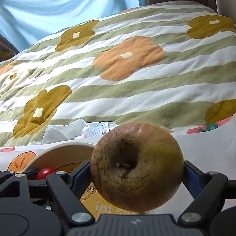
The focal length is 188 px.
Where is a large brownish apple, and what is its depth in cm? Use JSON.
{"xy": [137, 165], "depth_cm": 11.1}
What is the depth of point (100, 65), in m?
0.718
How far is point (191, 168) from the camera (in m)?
0.111
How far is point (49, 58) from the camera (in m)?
0.936
